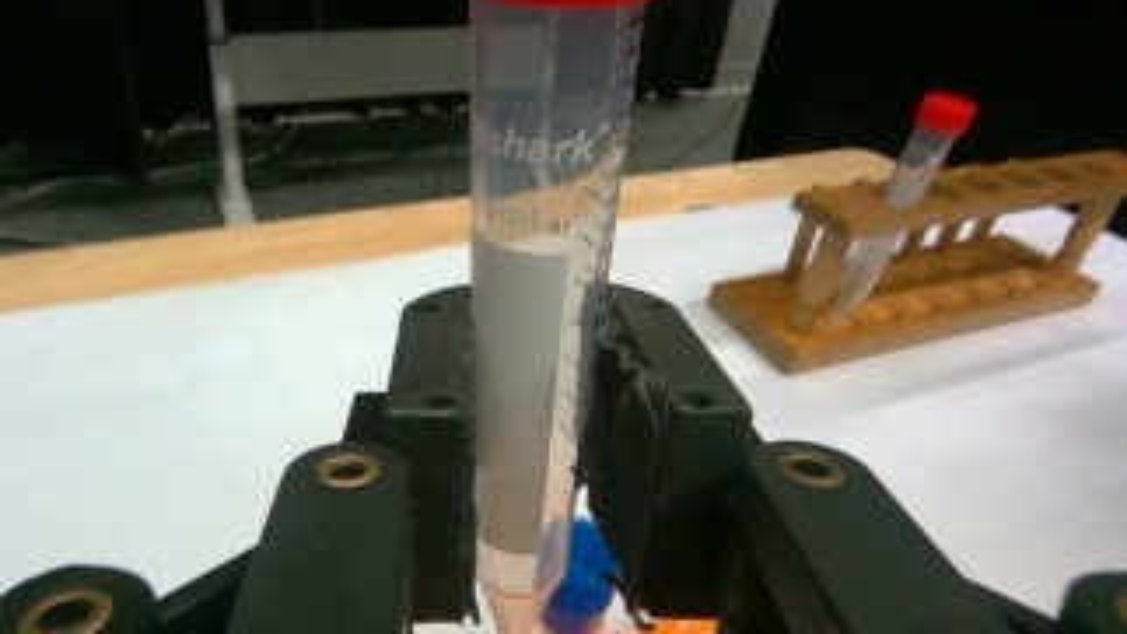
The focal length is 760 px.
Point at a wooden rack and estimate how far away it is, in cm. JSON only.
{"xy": [971, 281], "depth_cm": 44.3}
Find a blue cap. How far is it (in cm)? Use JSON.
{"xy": [579, 604], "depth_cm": 12.5}
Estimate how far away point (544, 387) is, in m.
0.08
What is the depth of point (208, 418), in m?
0.33
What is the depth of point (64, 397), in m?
0.33
